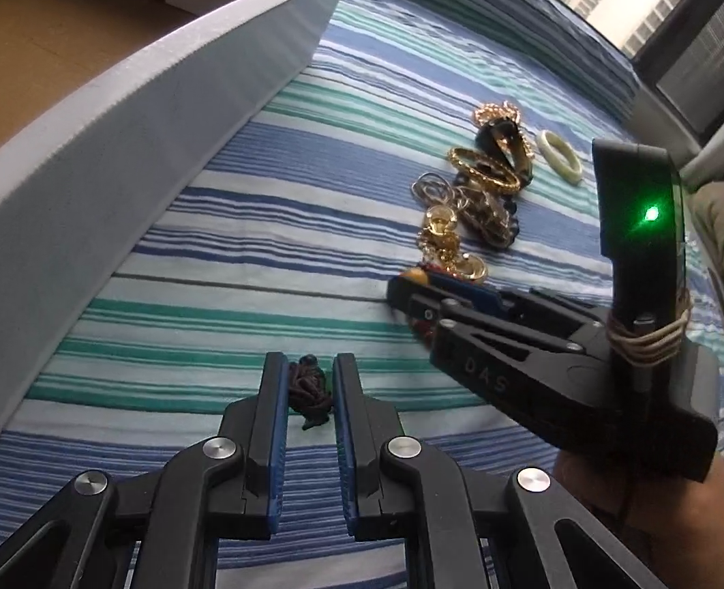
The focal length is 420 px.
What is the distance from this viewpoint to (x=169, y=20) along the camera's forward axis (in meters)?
0.27

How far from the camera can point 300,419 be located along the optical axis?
0.18 m

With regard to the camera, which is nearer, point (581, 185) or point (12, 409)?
point (12, 409)

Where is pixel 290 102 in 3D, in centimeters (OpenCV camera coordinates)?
(-5.1, -14.1, 28.5)

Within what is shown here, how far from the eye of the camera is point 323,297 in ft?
0.72

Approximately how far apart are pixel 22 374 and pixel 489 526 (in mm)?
163

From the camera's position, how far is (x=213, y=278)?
194mm

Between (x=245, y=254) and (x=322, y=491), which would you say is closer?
(x=322, y=491)

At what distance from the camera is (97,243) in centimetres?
13.8

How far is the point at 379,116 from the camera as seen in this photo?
1.074 ft

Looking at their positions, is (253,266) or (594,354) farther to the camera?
(253,266)

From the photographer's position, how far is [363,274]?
0.785ft

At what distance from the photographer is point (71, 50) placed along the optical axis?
210 millimetres

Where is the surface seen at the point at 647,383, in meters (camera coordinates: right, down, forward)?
(0.092, 0.030, 0.110)

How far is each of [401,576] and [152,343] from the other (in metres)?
0.16

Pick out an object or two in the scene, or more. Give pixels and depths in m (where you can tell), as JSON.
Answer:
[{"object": "dark knotted cord bracelet", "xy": [308, 388]}, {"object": "large open box", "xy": [188, 33], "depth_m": 0.124}]

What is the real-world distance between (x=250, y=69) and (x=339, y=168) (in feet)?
0.32

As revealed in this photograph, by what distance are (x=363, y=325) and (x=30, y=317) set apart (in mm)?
159
